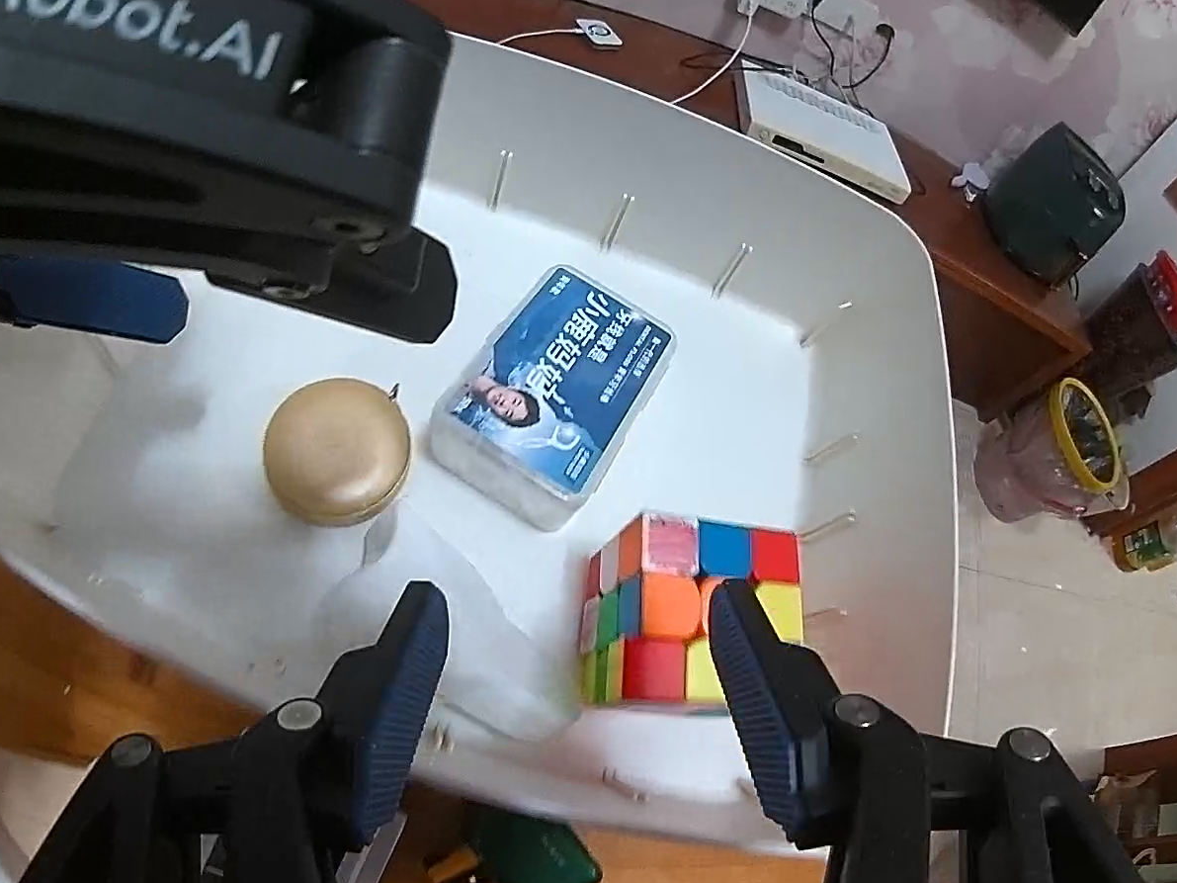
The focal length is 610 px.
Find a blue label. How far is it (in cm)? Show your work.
Location: (562, 374)
Edge pixels: (497, 336), (627, 417)
Apparent span = √((627 - 497)² + (417 - 336)²) = 153 px
True span ≈ 5.2 cm
Depth = focal length · true span / apparent span = 610 · 5.2 / 153 = 20.7 cm
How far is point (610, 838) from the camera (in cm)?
17.3
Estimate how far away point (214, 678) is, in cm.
9.6
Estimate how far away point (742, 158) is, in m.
0.22
